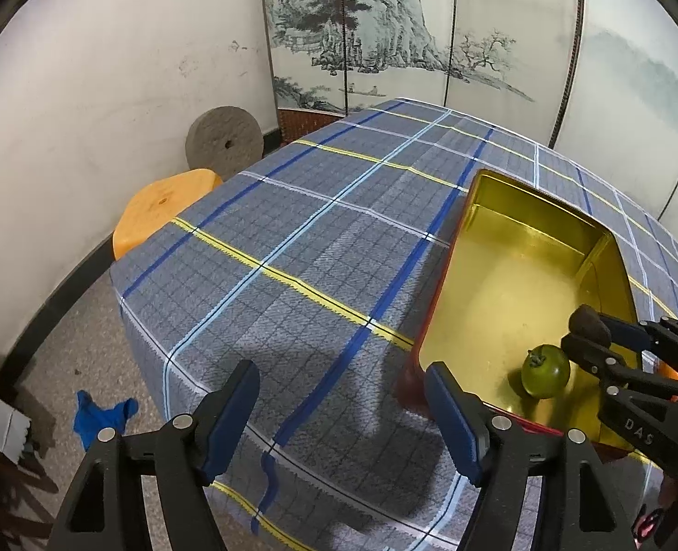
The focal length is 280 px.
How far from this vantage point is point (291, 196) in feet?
0.986

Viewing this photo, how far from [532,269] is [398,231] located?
0.137 m

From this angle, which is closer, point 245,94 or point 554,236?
point 554,236

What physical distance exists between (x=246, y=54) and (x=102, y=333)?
1589 mm

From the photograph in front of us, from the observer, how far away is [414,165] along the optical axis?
34.5 centimetres

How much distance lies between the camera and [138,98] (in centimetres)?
86.8

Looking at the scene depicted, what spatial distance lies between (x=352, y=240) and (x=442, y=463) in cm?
19.1

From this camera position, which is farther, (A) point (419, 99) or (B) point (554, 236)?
(A) point (419, 99)

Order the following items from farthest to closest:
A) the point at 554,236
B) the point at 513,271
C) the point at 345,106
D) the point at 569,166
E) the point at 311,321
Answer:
1. the point at 345,106
2. the point at 569,166
3. the point at 554,236
4. the point at 513,271
5. the point at 311,321

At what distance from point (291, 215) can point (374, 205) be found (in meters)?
0.085

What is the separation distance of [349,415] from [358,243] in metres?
0.148

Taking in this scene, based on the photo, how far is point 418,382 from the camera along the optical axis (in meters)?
0.128

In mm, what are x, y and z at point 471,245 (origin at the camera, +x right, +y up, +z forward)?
(124, 29, 244)

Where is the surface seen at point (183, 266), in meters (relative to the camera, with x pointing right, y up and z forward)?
(-0.146, 0.010, 0.239)

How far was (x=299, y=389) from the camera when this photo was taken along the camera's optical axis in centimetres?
16.5

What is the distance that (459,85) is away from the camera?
0.856 metres

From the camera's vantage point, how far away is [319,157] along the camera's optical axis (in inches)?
14.17

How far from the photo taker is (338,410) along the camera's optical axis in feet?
0.510

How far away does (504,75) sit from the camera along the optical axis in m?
0.669

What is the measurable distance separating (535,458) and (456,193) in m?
0.301

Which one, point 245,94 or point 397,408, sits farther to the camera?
point 245,94

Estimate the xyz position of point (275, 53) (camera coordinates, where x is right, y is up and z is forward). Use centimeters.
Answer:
(-35.6, 125.1, 120.2)

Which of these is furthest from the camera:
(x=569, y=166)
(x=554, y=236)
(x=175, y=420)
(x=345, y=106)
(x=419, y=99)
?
(x=345, y=106)
